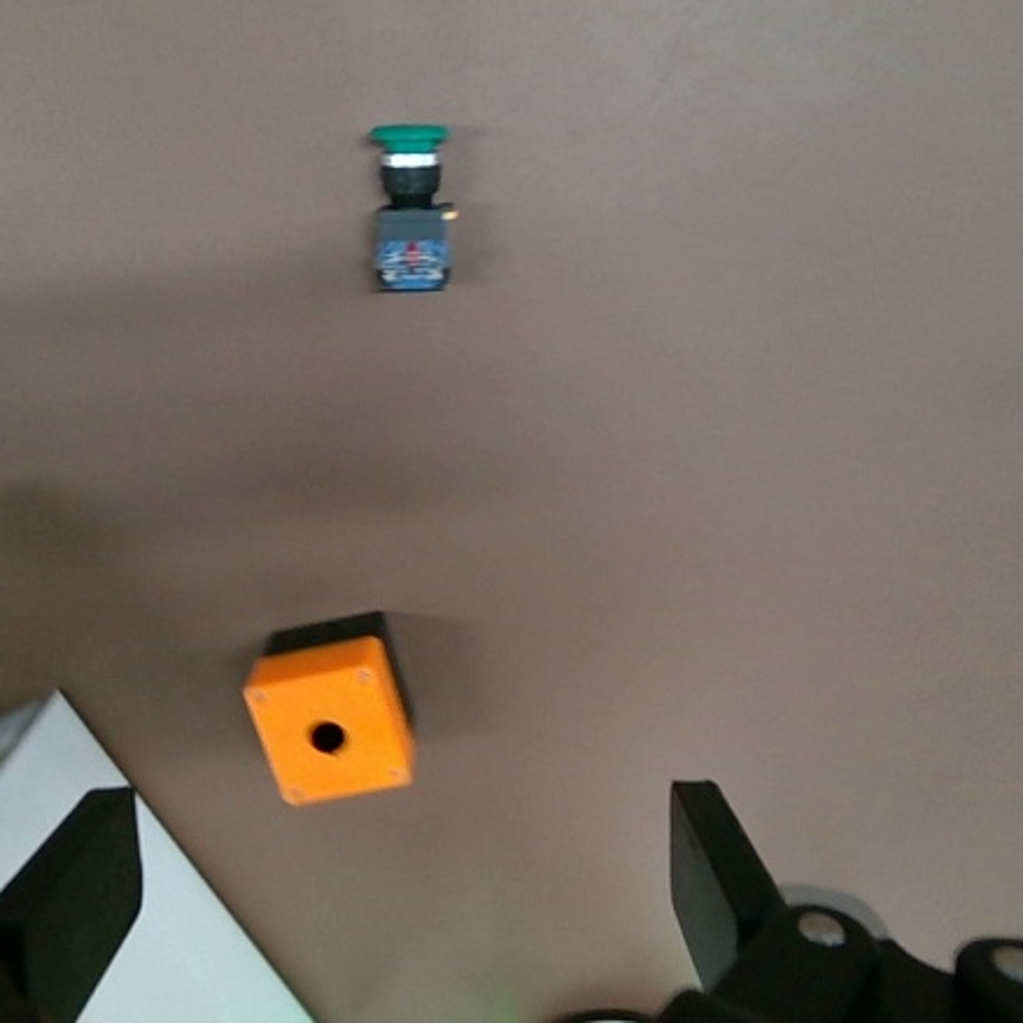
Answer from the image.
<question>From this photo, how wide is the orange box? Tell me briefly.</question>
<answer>Looks like 82 mm.</answer>
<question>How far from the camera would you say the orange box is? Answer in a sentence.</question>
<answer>I'd say 488 mm.</answer>
